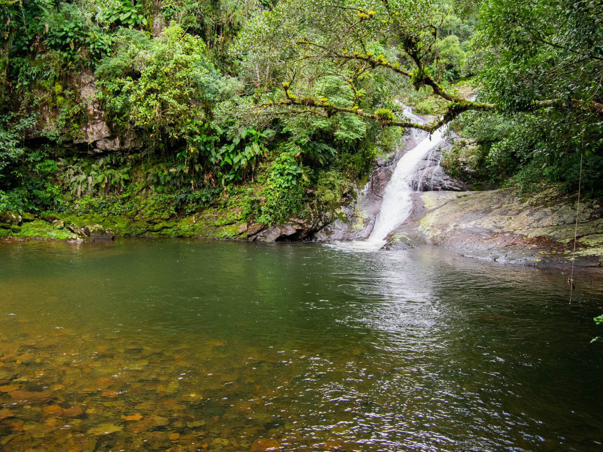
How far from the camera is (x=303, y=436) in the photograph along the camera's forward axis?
3.18 meters

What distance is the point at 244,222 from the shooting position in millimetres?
16880

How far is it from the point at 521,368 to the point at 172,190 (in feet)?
55.5

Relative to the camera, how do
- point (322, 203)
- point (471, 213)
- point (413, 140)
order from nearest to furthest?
1. point (471, 213)
2. point (322, 203)
3. point (413, 140)

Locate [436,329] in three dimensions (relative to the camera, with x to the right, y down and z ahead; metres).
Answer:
(2.07, 1.59, 5.71)

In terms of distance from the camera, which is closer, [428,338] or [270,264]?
[428,338]

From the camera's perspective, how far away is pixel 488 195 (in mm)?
15432

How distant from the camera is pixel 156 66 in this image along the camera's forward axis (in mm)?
16486

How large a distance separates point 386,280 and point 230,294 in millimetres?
3657

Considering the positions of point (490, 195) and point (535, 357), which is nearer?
point (535, 357)

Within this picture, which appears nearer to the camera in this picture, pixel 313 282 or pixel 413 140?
pixel 313 282

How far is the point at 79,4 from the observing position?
18.8 m

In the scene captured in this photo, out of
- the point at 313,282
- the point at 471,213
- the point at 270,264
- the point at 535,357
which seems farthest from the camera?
the point at 471,213

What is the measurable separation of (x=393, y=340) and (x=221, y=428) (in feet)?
9.28

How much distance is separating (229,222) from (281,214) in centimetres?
253

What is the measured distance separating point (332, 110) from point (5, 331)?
8224mm

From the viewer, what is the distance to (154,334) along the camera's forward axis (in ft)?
17.7

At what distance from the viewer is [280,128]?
19.0 metres

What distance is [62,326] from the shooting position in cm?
559

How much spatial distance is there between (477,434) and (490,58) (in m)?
6.87

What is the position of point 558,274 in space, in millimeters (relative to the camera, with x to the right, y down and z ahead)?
(6721, 1265, 9683)

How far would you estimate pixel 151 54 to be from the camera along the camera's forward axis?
652 inches

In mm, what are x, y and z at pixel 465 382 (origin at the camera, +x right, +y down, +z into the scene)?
(1811, 1725, 4117)
